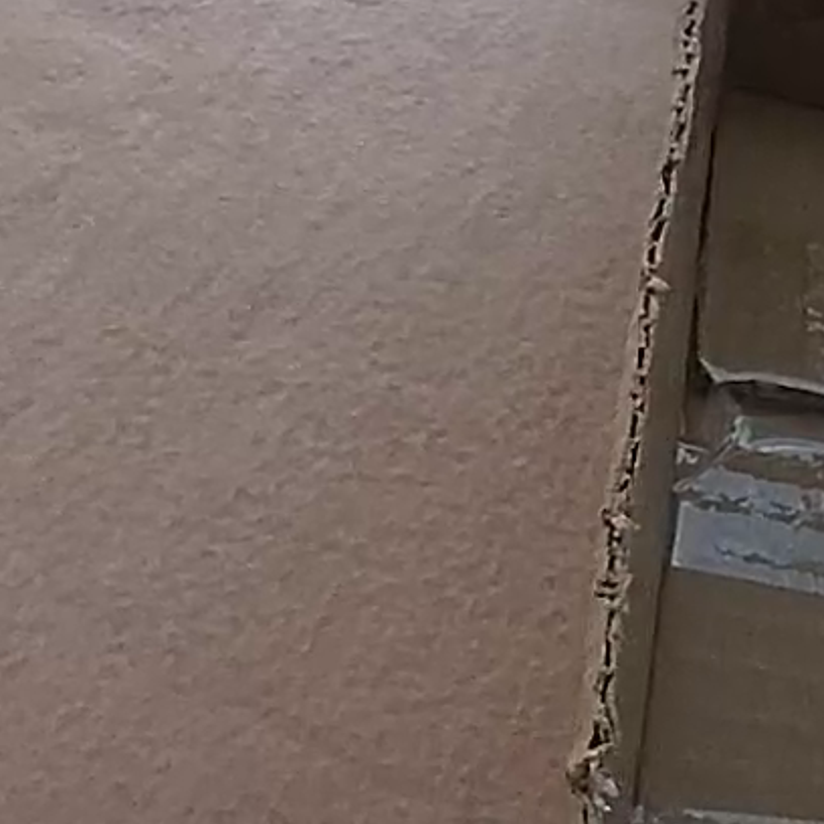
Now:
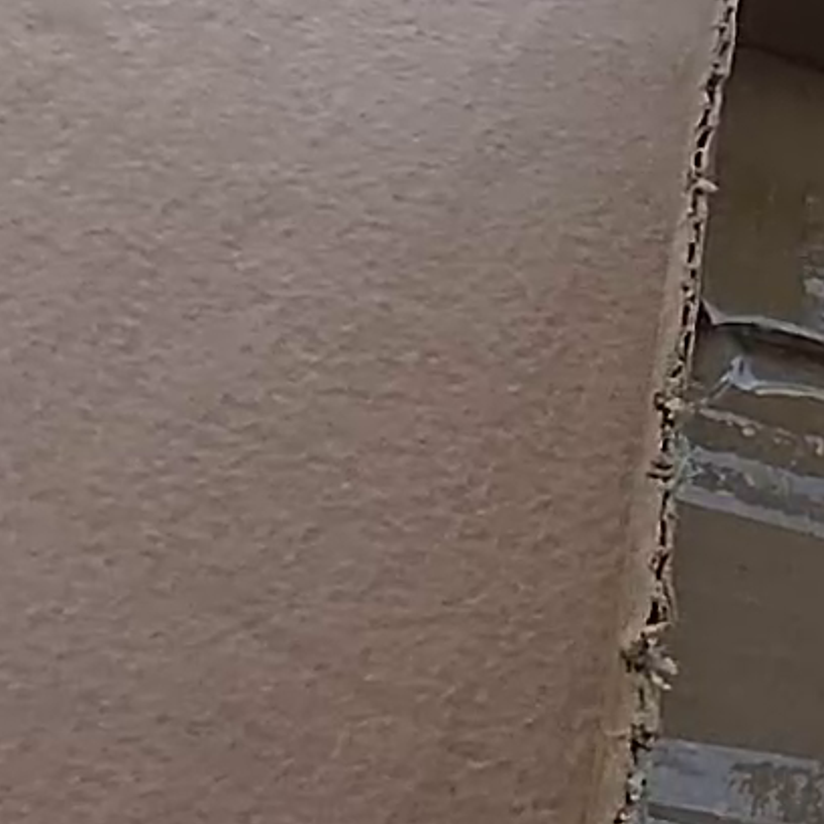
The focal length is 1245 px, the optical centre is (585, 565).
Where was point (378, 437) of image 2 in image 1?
[386, 522]
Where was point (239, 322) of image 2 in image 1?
[248, 415]
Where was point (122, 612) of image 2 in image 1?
[147, 710]
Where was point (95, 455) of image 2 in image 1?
[116, 556]
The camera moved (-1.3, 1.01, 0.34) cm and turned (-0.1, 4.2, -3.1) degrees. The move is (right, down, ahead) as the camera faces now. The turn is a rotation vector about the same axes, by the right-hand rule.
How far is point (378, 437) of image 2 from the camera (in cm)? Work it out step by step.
Match in image 1: (386, 522)
Lens distortion: small
Without the rotation = (386, 522) rotated by (0.1, -4.2, 3.1) degrees = (294, 506)
Shift in x = 294 - 378 = -84 px
Pixels from centre = 294 - 585 = -291 px
Depth = (focal length · move right - pixels from centre · move ahead) / shift = (1245 · (-1.3) - (-291) · 0.34) / (-84) = (-1618.5 - (-98.94)) / (-84) = -1519.56 / (-84) = 18.1 cm
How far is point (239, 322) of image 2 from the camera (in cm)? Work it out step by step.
Match in image 1: (248, 415)
Lens distortion: too large to triangulate
Depth by eye ≈ 18.5 cm
